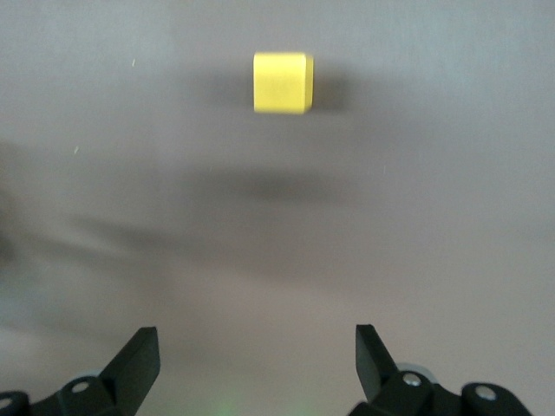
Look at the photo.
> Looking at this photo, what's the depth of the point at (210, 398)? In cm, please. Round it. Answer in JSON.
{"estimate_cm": 59}
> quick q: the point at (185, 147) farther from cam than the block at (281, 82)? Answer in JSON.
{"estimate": true}
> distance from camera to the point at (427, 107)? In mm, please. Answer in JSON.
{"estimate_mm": 330}
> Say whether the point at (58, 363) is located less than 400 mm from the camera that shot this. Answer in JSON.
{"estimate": false}
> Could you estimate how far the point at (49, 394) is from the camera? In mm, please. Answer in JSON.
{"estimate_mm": 713}
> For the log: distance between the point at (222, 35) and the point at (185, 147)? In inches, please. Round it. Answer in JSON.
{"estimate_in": 5}
